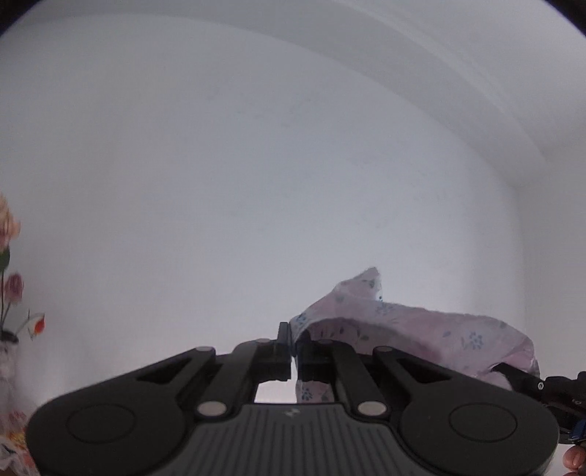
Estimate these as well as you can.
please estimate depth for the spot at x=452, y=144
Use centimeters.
94.0
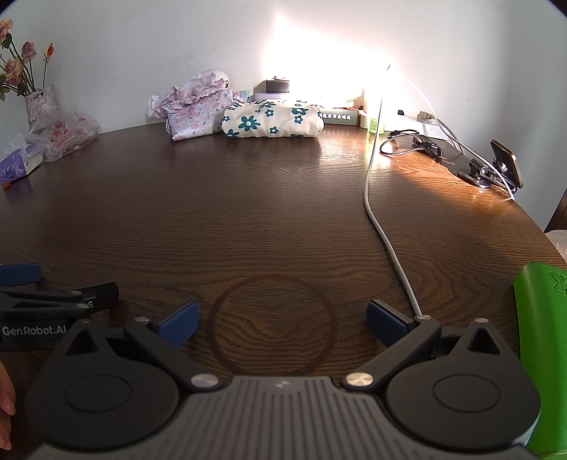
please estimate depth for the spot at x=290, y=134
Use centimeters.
42.3
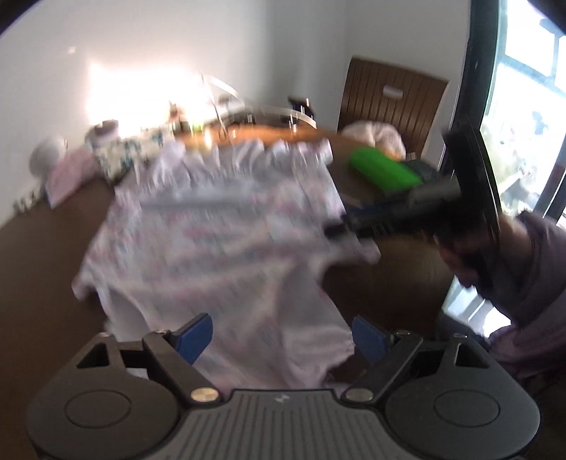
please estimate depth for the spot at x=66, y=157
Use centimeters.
43.1
